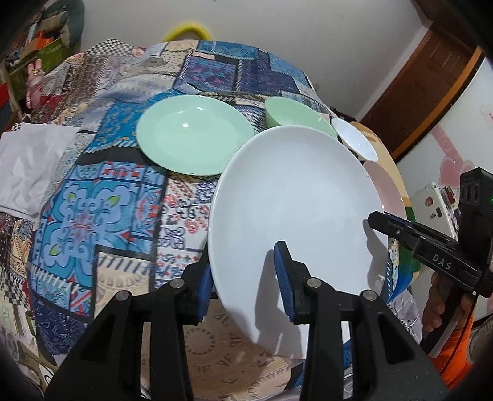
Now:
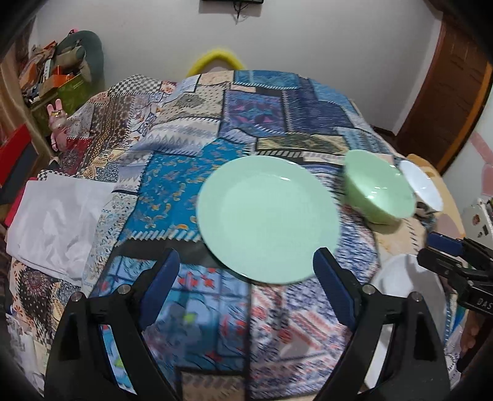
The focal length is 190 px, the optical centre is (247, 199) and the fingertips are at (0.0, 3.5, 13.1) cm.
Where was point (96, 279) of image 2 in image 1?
[52, 193]
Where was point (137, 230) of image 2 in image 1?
[91, 147]
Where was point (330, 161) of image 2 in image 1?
[259, 106]
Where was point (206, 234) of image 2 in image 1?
[140, 139]
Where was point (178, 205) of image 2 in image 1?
[125, 126]
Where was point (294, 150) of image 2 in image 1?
[229, 96]
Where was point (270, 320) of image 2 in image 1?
[179, 208]
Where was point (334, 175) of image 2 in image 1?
[260, 115]
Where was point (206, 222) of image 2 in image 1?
[143, 132]
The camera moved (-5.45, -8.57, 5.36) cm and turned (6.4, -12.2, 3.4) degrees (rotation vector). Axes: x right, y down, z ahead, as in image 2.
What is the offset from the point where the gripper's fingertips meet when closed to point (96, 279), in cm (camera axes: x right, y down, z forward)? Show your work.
In image 1: (52, 193)
Lens distortion: too large to triangulate
Depth ≈ 19.7 cm
Right of the camera ≈ -22.5 cm
Down from the camera ≈ 12.0 cm
Offset = (right, down, depth) - fingertips = (-22.5, 12.0, 19.7) - (0.0, 3.5, 13.1) = (-22.5, 8.5, 6.6) cm
Would closing now pinch that exact spot? no
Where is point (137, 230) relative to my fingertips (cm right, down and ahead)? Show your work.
In image 1: (91, 147)
Lens distortion: too large to triangulate
Depth ≈ 22.6 cm
Right of the camera ≈ -15.1 cm
Down from the camera ≈ 4.3 cm
Offset = (right, down, depth) - fingertips = (-15.1, 4.3, 22.6) - (0.0, 3.5, 13.1) = (-15.1, 0.8, 9.5) cm
Would closing now pinch that exact spot? no
